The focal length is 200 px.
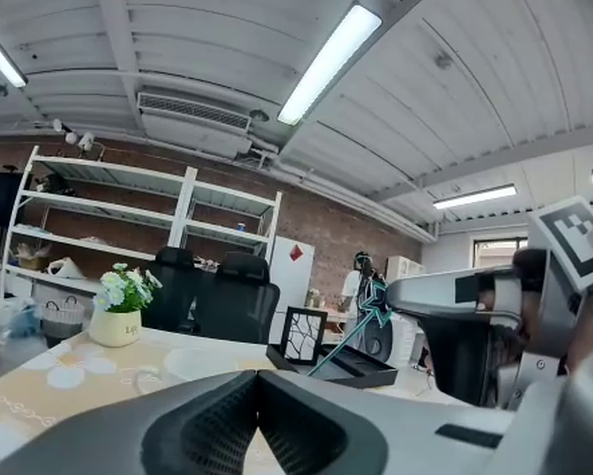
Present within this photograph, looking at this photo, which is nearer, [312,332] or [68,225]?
[312,332]

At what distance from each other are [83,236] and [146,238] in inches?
32.84

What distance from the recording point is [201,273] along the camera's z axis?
1393 millimetres

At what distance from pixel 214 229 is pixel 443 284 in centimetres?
201.5

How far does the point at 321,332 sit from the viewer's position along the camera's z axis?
503 mm

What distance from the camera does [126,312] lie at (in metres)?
0.320

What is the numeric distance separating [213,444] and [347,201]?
3454 millimetres

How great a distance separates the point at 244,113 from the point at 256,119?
0.440 metres

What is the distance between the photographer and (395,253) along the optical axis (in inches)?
159.17

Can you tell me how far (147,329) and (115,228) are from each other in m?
2.261

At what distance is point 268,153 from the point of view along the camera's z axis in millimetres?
2560

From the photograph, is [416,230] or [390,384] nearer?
[390,384]

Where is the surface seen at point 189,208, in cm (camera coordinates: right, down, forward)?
(-124.9, -38.7, 219.8)

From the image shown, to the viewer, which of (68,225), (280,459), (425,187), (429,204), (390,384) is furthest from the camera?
(429,204)

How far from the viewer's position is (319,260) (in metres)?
3.188

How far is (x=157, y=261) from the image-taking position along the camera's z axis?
51.73 inches

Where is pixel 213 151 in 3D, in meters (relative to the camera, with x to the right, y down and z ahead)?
(-1.049, -1.174, 2.492)

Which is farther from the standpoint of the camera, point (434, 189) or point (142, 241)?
point (434, 189)

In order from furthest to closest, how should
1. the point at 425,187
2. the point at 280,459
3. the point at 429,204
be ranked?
the point at 429,204
the point at 425,187
the point at 280,459

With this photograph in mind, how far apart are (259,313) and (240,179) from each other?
211.7cm

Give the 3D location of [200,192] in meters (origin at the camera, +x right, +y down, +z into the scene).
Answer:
(-1.035, -0.533, 2.068)

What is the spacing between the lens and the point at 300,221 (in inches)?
122.95

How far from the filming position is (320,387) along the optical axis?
7.7 cm
